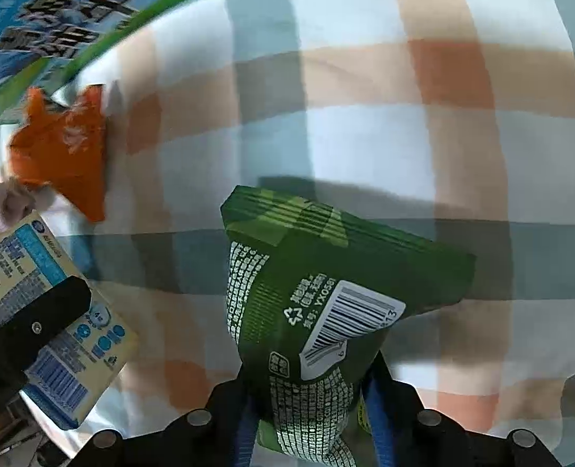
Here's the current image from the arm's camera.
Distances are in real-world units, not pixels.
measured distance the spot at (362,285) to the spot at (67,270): 0.16 metres
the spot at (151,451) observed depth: 0.06 metres
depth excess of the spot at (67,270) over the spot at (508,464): 0.10 metres
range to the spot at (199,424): 0.07 metres
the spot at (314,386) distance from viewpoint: 0.08 metres
